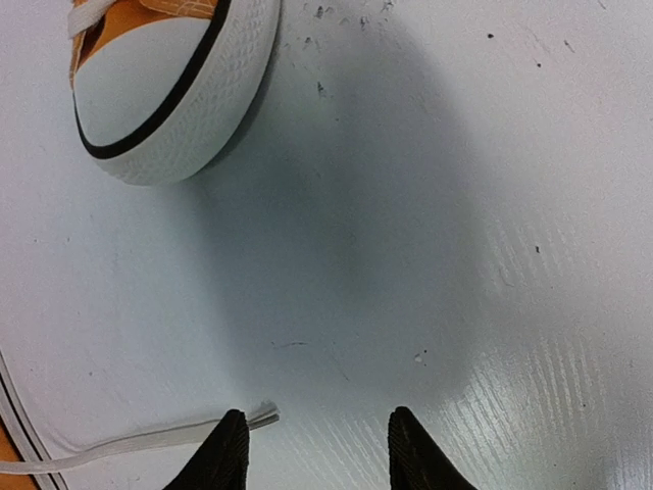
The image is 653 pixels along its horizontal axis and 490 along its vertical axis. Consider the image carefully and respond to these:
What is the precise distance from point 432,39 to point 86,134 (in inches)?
4.86

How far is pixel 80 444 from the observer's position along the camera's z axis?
0.182m

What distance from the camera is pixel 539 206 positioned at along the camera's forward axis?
0.101 meters

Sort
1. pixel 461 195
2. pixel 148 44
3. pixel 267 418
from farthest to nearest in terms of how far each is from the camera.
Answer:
pixel 267 418 > pixel 461 195 > pixel 148 44

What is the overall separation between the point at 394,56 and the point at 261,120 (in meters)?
0.054

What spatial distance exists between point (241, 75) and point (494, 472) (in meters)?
0.174

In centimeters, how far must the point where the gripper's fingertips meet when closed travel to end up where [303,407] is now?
3.9

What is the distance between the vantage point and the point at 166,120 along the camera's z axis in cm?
9.0

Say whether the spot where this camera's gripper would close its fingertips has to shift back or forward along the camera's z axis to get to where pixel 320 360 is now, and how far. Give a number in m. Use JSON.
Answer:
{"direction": "forward", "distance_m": 0.032}

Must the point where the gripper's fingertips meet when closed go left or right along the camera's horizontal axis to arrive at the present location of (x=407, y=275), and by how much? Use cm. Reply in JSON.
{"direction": "right", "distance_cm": 2.7}

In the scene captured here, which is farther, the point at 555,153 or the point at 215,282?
the point at 215,282

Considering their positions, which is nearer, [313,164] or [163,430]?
[313,164]

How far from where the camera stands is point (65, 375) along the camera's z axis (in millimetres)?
175

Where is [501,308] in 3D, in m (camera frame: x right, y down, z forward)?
(0.061, 0.021, 0.107)

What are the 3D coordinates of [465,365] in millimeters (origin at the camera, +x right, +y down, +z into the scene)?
(51, 42, 111)

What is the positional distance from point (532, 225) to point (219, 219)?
0.113 meters

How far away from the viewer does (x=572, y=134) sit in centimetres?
9.5

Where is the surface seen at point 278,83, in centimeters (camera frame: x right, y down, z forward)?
(-1.5, -6.0, 12.1)

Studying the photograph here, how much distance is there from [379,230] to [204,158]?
0.063 m

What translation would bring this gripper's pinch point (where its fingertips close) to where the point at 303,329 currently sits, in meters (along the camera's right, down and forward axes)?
(-0.008, -0.021, 0.032)

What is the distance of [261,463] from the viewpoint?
0.453ft

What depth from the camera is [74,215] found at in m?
0.158

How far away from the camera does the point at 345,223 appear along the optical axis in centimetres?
11.9

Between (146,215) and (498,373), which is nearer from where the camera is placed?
(498,373)

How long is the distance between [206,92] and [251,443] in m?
0.140

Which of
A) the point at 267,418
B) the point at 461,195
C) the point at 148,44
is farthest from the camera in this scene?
the point at 267,418

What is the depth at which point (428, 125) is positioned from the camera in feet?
0.356
